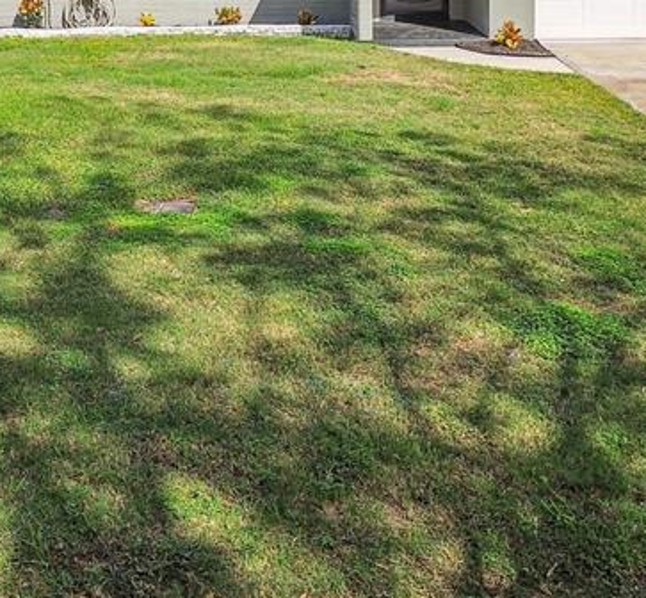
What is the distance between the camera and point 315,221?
7455 mm

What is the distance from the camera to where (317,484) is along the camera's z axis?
175 inches

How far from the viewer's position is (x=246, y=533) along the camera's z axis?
413 cm

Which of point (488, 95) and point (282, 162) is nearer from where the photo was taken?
point (282, 162)

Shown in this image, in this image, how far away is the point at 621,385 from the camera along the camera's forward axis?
5258 millimetres

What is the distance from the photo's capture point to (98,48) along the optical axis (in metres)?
15.6

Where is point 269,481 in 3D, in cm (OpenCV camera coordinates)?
(-16, 55, 444)

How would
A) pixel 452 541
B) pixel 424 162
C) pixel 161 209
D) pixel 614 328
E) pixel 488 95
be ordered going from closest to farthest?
pixel 452 541 < pixel 614 328 < pixel 161 209 < pixel 424 162 < pixel 488 95

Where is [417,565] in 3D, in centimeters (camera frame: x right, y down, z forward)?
(26, 72, 401)

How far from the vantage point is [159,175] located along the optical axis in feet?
28.0

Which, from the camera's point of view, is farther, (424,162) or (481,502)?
(424,162)

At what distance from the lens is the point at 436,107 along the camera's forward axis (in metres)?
11.5

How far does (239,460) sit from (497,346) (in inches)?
57.0

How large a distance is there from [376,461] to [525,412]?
0.67 m

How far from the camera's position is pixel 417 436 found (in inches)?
188

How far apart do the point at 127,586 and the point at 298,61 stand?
1084 cm

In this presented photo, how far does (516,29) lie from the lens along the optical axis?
16.6 metres

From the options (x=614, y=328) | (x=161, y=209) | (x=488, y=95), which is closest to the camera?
(x=614, y=328)

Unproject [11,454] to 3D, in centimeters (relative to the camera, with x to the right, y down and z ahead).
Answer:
(-97, 48, 453)

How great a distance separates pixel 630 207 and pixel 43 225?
127 inches

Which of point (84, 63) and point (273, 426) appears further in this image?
point (84, 63)

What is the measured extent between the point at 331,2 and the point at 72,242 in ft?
41.3

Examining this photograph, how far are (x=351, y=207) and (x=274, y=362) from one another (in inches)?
100
